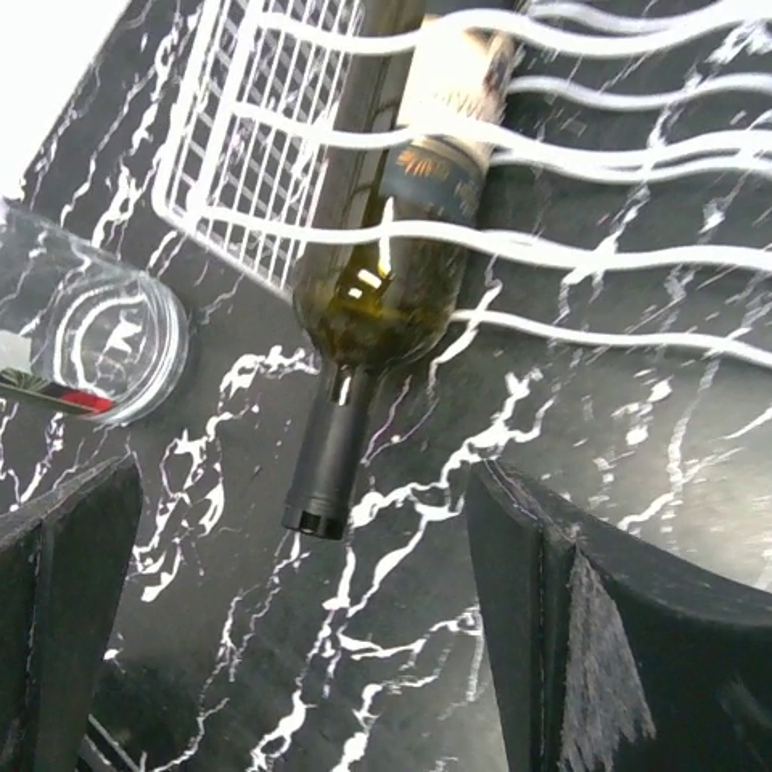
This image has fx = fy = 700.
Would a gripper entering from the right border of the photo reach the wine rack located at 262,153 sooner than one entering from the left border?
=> no
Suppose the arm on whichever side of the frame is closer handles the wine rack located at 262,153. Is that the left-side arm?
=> yes
